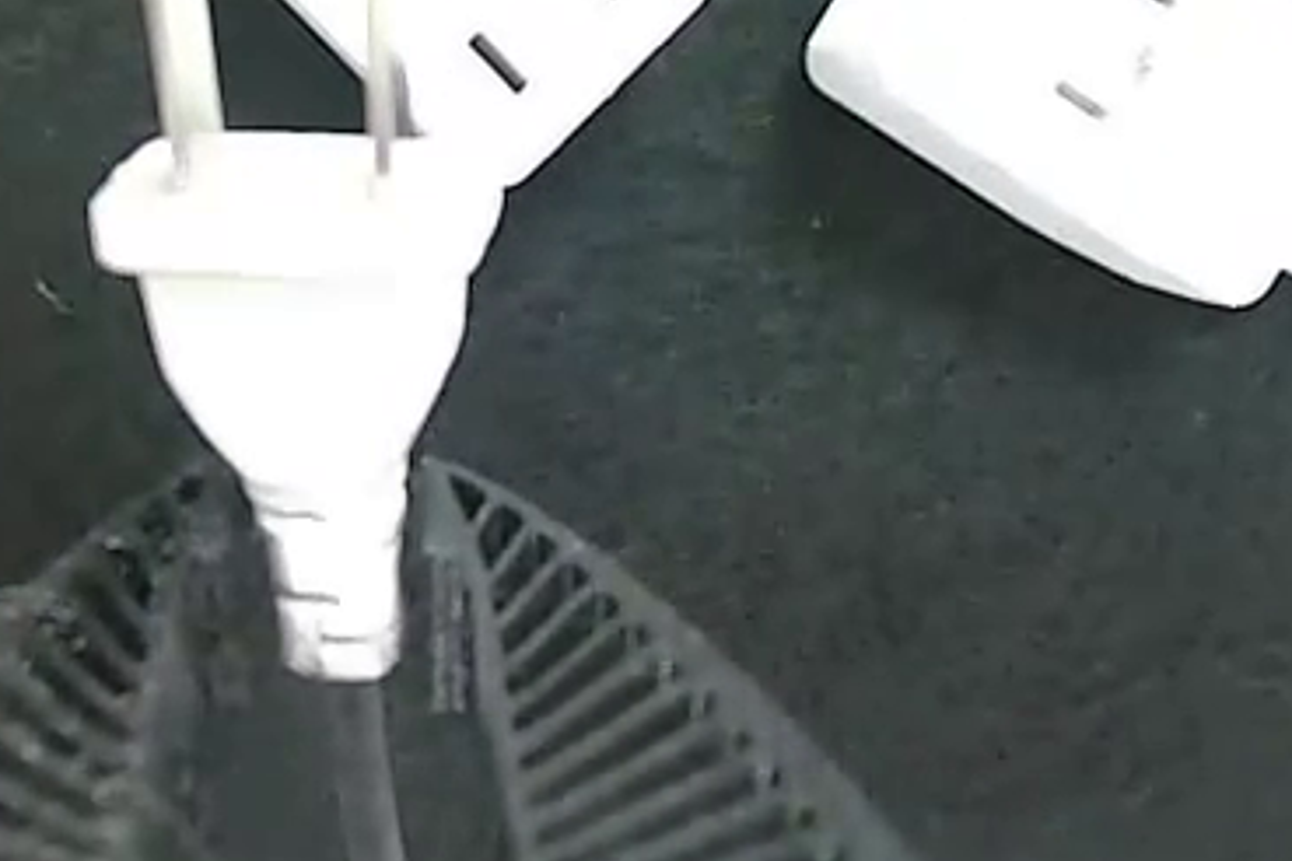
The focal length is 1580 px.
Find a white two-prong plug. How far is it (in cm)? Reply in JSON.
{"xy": [299, 264], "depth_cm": 10.1}
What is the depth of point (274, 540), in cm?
11.9
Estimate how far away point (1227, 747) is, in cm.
18.2
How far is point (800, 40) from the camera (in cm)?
16.4
